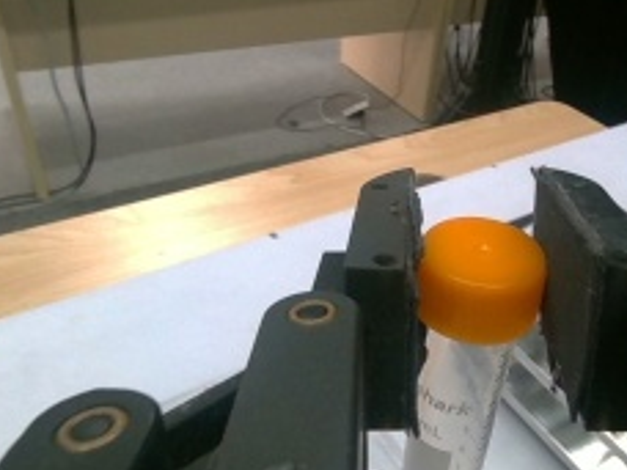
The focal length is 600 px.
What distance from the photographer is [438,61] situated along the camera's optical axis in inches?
70.41

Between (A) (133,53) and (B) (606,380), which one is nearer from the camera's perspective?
(B) (606,380)

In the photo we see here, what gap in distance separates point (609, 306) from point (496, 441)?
230mm

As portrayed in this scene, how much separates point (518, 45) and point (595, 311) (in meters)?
1.531

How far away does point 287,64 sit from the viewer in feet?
7.580

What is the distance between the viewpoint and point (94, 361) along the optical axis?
320 millimetres

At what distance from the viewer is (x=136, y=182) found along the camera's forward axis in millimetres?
1644

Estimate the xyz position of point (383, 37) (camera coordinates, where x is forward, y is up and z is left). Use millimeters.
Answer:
(1977, 667, -238)

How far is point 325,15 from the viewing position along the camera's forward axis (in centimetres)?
159.8

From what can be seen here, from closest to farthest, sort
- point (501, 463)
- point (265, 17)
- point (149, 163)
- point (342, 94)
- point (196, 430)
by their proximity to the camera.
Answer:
point (196, 430), point (501, 463), point (265, 17), point (149, 163), point (342, 94)

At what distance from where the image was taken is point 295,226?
1.338ft

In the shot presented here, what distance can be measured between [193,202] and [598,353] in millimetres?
408

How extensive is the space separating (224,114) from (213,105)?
71 millimetres

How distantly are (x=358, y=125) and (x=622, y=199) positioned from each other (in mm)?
1529

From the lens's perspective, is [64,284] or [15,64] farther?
[15,64]

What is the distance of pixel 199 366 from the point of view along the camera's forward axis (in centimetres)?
31.6

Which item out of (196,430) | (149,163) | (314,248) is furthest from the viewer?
(149,163)

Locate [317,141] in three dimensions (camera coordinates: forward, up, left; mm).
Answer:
(1839, 286, -18)

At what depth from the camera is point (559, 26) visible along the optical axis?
1.371 m

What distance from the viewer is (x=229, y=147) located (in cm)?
180.9

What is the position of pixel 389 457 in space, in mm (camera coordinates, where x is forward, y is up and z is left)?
(230, -85, -30)

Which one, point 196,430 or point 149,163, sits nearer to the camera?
point 196,430

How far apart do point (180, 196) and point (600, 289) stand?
418 mm
